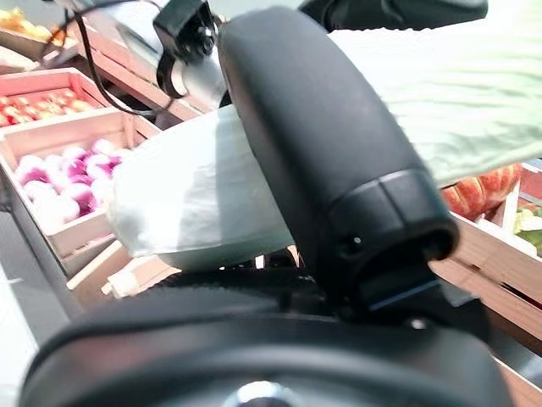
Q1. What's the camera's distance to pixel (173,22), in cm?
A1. 17.6cm

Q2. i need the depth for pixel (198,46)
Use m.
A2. 0.181m

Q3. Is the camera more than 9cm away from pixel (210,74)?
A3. yes

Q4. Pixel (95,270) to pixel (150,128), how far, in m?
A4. 0.520m

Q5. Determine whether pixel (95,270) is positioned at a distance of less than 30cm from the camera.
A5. no

